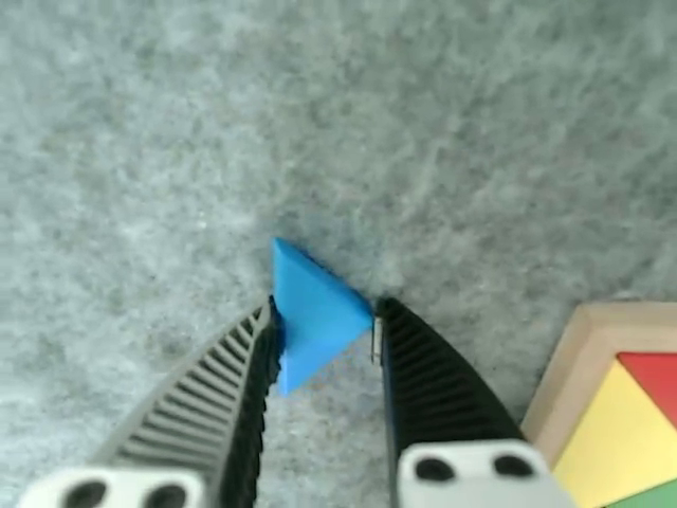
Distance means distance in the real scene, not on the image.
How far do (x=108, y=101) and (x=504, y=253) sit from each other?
8.7 centimetres

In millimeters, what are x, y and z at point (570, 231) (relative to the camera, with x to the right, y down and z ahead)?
(51, -6, 106)

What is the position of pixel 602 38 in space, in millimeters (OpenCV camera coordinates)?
(46, -38, 84)

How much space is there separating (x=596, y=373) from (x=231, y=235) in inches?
3.78

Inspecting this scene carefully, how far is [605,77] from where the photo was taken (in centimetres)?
8.7

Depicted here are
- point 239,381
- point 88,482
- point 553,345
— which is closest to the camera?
point 88,482

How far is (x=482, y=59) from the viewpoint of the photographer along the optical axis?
85mm

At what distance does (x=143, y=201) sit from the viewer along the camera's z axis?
0.328 ft

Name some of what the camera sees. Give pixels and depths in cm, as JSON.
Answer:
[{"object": "blue triangle", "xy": [312, 310], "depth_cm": 11.1}, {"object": "tray", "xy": [575, 359], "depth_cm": 11.9}]

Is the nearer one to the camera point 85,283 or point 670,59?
point 670,59

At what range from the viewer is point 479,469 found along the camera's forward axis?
7.3 cm

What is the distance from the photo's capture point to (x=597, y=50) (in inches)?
3.33

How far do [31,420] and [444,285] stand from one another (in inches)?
5.02

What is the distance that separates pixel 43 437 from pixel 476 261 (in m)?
0.139

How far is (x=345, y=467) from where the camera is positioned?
15.9cm

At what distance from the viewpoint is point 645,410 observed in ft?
0.423

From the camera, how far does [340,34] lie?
8.3 centimetres

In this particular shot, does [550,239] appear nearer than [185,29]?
No
